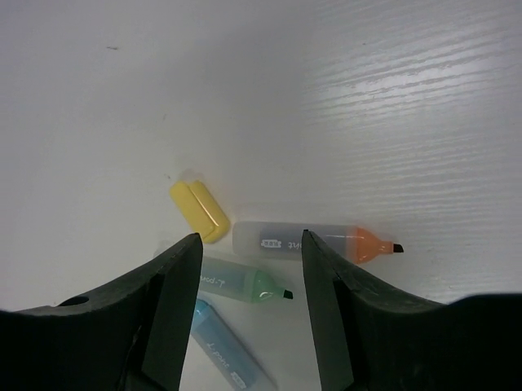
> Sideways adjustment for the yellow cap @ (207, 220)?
30 mm to the left
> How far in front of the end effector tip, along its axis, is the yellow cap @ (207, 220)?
43 mm
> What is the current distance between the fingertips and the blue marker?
109 mm
